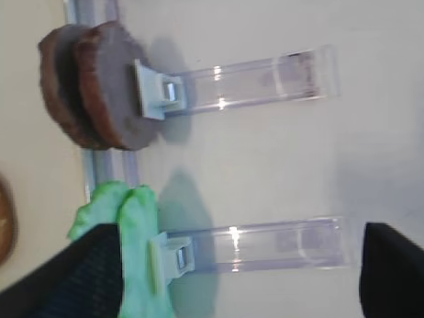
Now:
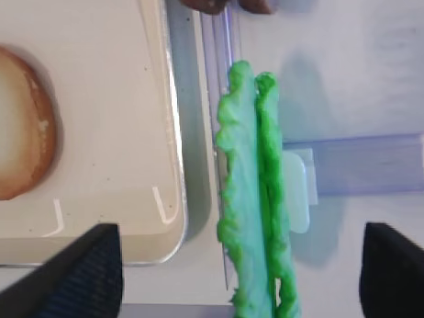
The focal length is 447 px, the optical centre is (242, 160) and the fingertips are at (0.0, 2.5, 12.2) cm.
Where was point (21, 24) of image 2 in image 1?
out of view
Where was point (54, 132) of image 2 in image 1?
[11, 228]
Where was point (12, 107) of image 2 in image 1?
out of view
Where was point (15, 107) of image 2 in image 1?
out of view
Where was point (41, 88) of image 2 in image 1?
[4, 196]
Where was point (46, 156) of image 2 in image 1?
[3, 245]
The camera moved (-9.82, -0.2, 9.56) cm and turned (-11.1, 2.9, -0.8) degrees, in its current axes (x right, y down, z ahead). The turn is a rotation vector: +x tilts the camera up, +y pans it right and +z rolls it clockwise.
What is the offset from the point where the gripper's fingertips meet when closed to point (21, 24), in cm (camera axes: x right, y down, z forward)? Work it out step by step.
In image 1: out of view, so can't triangulate
Estimated depth: about 27.7 cm
Right of the camera: about -13.5 cm
Down from the camera: about -8.3 cm
Offset = (right, down, depth) - fingertips = (-13.5, -8.3, 27.7) - (0.0, 2.5, 12.2) = (-13.5, -10.8, 15.5) cm
Would the fingertips close on that exact spot? no
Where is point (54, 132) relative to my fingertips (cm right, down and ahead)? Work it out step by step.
In image 1: (11, 228)
Lens distortion: small
Without the rotation = (11, 228) rotated by (11.1, -2.9, 0.8) degrees = (-16, 138)
Parallax in x = -16 - 54 = -70 px
Pixels from centre = -16 - 242 = -258 px
Depth = (focal length * move right - pixels from centre * move ahead) / parallax = (447 * (-9.82) - (-258) * 9.56) / (-70) = (-4389.54 - (-2466.48)) / (-70) = -1923.06 / (-70) = 27.5 cm
Right of the camera = (x - centre x) * depth / focal length = (54 - 242) * 27.5 / 447 = -11.6 cm
Down from the camera = (y - centre y) * depth / focal length = (132 - 160) * 27.5 / 447 = -1.7 cm
Offset = (right, down, depth) - fingertips = (-11.6, -1.7, 27.5) - (0.0, 2.5, 12.2) = (-11.6, -4.2, 15.3) cm
Would the fingertips close on that exact spot? no
